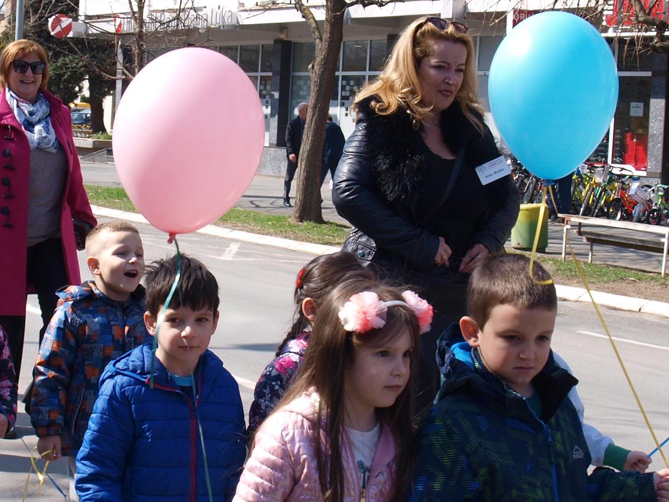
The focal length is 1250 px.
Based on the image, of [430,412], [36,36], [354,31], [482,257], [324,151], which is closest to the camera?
[430,412]

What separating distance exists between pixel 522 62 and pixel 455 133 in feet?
1.05

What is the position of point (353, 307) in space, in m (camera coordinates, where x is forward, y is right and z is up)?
(2.82, 0.04, -0.13)

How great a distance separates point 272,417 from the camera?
9.61ft

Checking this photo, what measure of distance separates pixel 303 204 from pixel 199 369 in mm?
17027

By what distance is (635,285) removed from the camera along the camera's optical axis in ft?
48.2

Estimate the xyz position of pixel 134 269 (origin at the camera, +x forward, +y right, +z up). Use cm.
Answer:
(411, -66, -6)

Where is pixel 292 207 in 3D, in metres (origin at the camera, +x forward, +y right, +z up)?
(23.94, -0.81, 0.83)

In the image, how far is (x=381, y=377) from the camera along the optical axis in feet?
9.38

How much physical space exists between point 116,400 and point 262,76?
106ft

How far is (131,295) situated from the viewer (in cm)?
417

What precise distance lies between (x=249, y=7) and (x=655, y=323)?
71.6ft

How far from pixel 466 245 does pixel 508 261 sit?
43.5 inches

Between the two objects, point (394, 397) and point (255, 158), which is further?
point (255, 158)

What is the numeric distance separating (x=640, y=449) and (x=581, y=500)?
463cm

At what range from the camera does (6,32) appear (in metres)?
33.8

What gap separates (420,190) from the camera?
4066 mm

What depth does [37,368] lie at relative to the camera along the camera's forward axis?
164 inches

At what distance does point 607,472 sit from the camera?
304 cm

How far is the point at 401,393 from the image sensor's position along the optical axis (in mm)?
2940

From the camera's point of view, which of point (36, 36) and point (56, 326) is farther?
point (36, 36)

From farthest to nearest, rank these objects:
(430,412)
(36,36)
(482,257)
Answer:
1. (36,36)
2. (482,257)
3. (430,412)

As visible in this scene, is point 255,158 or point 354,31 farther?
point 354,31
